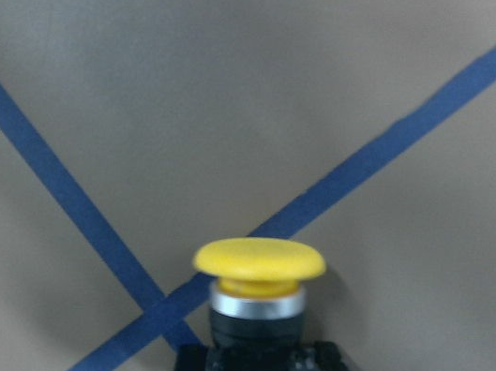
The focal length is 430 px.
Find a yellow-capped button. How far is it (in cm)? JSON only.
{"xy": [263, 268], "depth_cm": 12.1}
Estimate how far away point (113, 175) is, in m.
0.155
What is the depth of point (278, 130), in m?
0.151
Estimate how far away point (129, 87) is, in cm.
15.3
